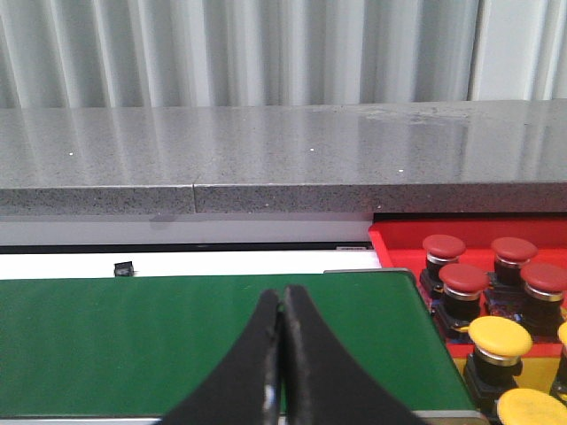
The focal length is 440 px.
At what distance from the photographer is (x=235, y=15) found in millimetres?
1023

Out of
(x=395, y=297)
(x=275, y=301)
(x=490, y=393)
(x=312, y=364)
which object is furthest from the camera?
(x=395, y=297)

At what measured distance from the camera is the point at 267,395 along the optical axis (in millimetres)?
67

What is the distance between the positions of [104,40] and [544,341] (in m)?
1.051

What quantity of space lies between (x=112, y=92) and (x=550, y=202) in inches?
38.34

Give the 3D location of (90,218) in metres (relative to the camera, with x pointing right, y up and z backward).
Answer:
(-0.250, -0.021, -0.576)

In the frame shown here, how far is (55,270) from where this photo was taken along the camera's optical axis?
0.546m

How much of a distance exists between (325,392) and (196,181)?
0.491 m

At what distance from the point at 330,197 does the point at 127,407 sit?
33.6 cm

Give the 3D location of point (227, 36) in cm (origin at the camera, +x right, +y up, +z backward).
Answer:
(-12.9, 39.8, -105.4)

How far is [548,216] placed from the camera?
533 mm

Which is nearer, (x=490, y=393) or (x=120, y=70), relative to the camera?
(x=490, y=393)

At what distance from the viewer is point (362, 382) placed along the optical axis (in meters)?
0.071

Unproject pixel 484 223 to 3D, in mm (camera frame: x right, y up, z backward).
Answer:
(250, -26, -540)

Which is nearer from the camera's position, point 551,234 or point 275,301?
point 275,301

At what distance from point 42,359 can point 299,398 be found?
28.6cm

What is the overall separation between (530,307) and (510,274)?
1.84 inches

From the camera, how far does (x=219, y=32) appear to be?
1.051 meters

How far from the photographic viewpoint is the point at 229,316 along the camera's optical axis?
1.087ft

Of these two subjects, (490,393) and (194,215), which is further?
(194,215)

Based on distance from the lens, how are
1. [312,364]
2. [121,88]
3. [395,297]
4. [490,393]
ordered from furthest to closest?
1. [121,88]
2. [395,297]
3. [490,393]
4. [312,364]

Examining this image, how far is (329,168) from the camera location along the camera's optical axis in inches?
22.92

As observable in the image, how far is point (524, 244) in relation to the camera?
405 mm
